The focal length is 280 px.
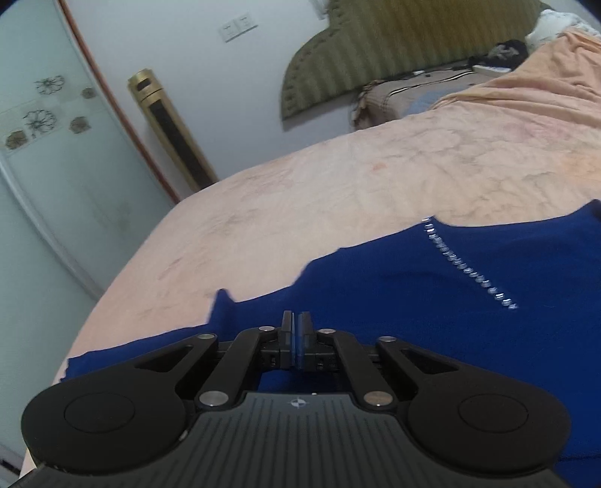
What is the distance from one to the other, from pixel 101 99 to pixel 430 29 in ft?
5.478

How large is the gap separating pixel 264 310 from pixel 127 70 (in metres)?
1.510

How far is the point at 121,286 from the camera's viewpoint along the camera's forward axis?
0.465 meters

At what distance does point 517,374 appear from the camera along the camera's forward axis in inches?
4.26

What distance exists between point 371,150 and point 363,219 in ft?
0.620

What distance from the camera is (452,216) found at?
0.236 m

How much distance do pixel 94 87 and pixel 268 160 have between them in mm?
1058

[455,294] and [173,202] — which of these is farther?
[173,202]

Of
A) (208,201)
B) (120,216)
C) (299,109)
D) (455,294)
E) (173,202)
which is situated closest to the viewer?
(455,294)

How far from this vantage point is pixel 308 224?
1.094 ft

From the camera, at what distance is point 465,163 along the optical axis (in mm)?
284

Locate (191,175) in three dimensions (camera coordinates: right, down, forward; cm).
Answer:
(-46.1, -32.7, 112.6)

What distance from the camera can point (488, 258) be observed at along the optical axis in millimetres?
178

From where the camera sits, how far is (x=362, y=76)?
42.16 inches

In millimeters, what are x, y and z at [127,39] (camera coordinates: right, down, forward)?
(-867, -1084, 914)

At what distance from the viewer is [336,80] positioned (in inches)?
42.90

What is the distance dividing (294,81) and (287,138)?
29.1 centimetres

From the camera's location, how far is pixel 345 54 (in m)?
1.014

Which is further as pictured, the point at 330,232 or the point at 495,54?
the point at 495,54

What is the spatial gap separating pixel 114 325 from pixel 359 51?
132.6cm

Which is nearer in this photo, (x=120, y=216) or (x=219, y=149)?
(x=120, y=216)

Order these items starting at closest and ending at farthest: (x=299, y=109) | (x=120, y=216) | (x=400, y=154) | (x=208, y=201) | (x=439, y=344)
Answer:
(x=439, y=344) → (x=400, y=154) → (x=208, y=201) → (x=120, y=216) → (x=299, y=109)

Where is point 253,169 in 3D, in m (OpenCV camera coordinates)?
(-0.102, -0.190, 0.626)
